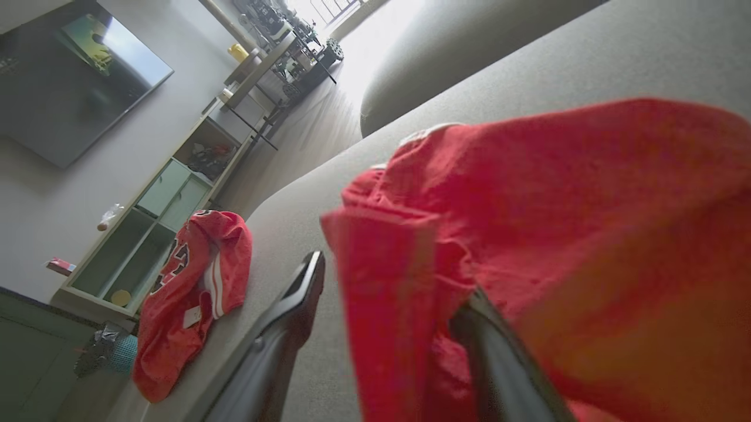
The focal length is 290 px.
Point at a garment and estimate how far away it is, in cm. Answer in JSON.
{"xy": [202, 280], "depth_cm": 36.3}
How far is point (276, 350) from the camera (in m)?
0.075
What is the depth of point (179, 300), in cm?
34.8
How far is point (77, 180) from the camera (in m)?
1.701
